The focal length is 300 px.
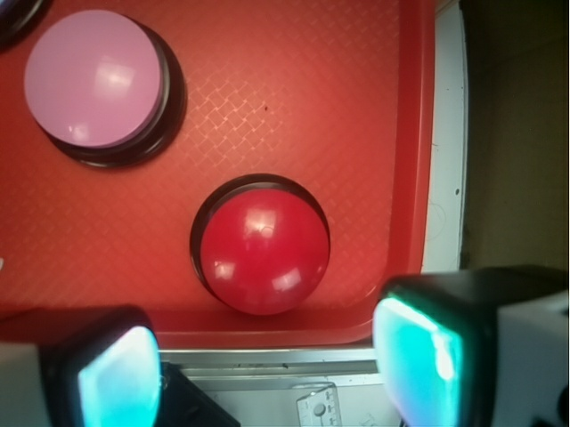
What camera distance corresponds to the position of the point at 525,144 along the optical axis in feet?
0.591

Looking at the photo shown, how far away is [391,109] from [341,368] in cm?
18.1

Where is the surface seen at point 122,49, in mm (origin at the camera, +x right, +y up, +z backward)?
(-73, 83, -138)

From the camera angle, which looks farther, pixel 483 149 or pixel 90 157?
pixel 483 149

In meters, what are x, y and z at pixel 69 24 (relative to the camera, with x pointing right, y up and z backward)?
(-0.101, 0.097, -0.133)

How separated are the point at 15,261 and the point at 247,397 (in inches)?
6.82

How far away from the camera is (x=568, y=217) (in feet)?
0.513

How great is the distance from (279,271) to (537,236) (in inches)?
6.75

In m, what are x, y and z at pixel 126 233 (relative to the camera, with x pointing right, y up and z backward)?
(-0.089, -0.010, -0.179)

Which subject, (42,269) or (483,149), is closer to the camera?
(42,269)

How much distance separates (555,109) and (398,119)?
95 mm

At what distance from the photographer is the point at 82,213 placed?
0.572 ft

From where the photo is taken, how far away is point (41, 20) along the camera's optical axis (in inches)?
6.34

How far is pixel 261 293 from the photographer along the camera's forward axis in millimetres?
160

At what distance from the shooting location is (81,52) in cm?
13.5

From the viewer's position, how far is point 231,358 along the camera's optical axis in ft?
0.614

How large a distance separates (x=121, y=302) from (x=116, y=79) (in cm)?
13.0

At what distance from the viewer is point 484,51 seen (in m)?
0.197

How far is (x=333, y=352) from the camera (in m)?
0.193

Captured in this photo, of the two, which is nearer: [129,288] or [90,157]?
[90,157]

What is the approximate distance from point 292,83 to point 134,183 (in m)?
0.117
